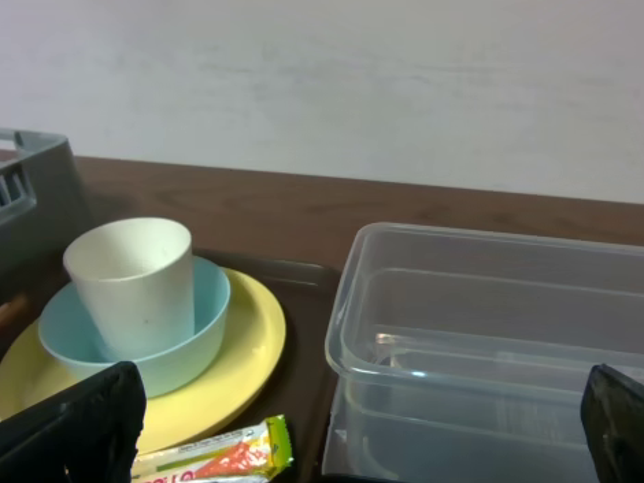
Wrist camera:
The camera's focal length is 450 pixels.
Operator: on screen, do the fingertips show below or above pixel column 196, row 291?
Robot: Below
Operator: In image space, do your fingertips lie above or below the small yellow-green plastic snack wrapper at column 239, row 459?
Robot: Above
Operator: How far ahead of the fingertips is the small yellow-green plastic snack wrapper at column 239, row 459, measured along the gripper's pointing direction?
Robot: ~97mm
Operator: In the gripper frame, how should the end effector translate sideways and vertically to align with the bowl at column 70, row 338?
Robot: Left 188mm and down 106mm
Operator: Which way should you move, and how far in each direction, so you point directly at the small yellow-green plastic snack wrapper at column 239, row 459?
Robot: Left 65mm and down 137mm
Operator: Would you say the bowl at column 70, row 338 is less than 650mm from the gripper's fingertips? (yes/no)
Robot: Yes
